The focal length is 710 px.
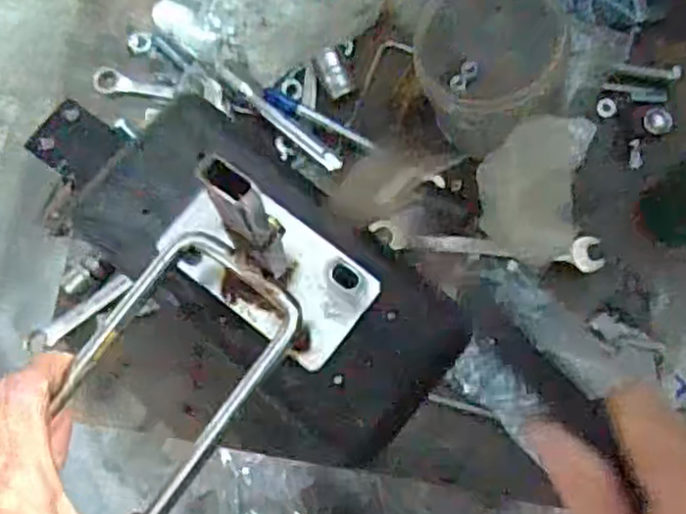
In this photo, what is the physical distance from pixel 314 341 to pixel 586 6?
1.107 ft

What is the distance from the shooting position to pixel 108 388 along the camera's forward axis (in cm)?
50.0

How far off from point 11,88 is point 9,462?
1.055m

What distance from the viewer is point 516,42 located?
0.537 m

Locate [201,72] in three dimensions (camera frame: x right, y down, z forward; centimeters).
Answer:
(-10.8, -14.1, 54.5)

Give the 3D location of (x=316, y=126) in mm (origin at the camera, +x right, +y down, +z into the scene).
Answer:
(-20, -99, 541)

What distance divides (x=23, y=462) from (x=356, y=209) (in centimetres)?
30.3

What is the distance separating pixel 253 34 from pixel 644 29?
0.988 feet

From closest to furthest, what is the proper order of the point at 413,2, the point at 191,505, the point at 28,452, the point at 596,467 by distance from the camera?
the point at 596,467 < the point at 28,452 < the point at 413,2 < the point at 191,505

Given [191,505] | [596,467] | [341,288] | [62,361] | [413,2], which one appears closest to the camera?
[596,467]

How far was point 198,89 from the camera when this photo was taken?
0.528m

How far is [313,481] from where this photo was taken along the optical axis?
103.3 cm

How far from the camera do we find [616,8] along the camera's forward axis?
0.534 metres

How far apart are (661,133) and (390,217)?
0.218 metres

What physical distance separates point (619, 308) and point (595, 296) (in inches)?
0.76

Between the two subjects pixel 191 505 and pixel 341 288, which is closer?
pixel 341 288

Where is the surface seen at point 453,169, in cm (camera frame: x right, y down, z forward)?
(8.3, -6.6, 53.7)

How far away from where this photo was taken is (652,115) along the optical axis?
1.794 feet

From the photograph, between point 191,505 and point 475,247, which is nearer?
point 475,247

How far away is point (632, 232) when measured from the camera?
0.534 m

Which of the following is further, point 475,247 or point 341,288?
point 475,247

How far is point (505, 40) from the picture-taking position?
0.540 metres

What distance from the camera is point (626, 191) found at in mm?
543
